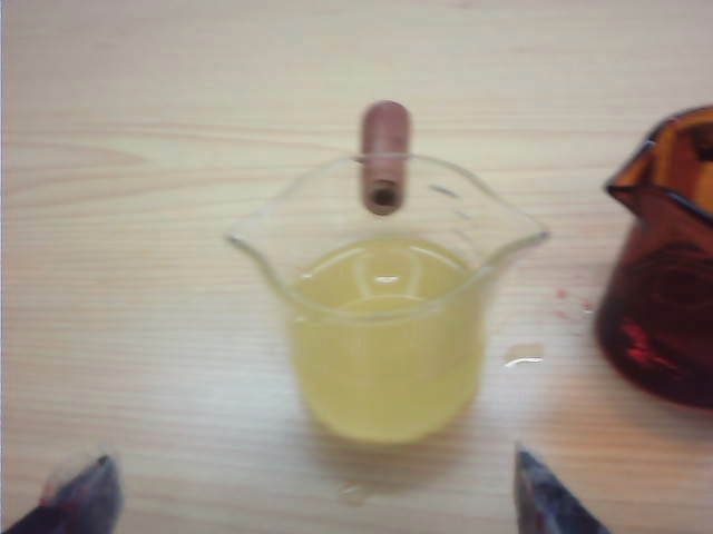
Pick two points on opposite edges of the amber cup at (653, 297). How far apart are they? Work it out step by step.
True size ≈ 7.3 cm
Edges: (653, 129), (653, 394)
Size in pixels = 394 - 129 = 265 px
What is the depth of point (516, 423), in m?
0.142
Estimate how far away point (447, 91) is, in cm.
28.4
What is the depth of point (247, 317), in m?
0.177
